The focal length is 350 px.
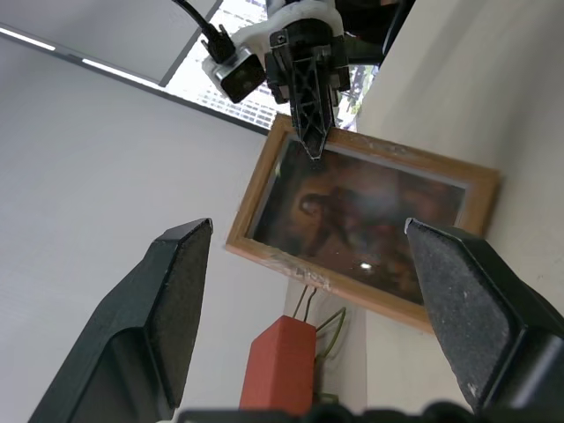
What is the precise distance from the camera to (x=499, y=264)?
0.234ft

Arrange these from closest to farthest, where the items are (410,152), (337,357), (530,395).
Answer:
(530,395), (410,152), (337,357)

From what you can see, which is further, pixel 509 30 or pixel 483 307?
pixel 509 30

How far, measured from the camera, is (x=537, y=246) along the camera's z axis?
180 millimetres

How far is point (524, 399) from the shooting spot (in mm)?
62

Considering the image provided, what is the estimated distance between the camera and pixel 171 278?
0.070m

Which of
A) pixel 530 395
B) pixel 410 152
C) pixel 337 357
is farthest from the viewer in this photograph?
pixel 337 357

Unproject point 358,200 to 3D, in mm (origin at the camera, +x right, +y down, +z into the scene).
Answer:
(56, -9, 255)

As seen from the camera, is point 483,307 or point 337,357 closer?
point 483,307

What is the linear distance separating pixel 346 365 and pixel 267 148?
238mm

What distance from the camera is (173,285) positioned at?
0.231 ft

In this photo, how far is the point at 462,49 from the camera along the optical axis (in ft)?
1.108

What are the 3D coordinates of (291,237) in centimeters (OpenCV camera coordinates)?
(0.7, 1.8, 25.6)

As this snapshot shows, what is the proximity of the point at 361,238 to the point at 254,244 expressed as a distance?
79 mm

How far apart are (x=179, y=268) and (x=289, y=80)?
0.212 m

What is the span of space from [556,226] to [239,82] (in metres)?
0.225

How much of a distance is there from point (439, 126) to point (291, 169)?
6.30 inches

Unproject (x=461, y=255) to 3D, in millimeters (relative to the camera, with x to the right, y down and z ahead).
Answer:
(39, 9, 76)

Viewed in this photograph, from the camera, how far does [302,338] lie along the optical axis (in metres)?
0.452

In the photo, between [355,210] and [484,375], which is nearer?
[484,375]

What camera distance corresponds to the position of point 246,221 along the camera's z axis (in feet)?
0.867

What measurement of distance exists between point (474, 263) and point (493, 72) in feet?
0.879

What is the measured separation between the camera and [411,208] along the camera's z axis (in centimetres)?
24.5
